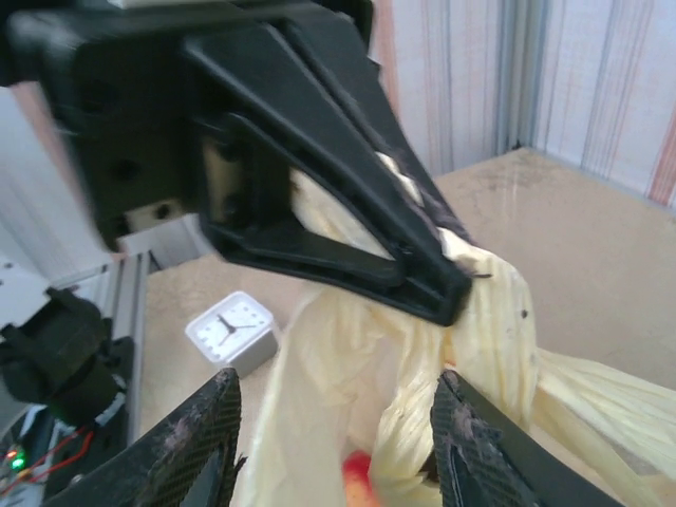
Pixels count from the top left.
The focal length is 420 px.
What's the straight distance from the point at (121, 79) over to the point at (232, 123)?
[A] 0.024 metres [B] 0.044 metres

A

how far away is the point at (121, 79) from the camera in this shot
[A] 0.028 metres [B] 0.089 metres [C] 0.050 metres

B

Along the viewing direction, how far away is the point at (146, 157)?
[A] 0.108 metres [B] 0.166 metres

A

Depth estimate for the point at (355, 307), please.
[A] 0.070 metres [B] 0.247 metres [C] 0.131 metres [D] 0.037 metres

C

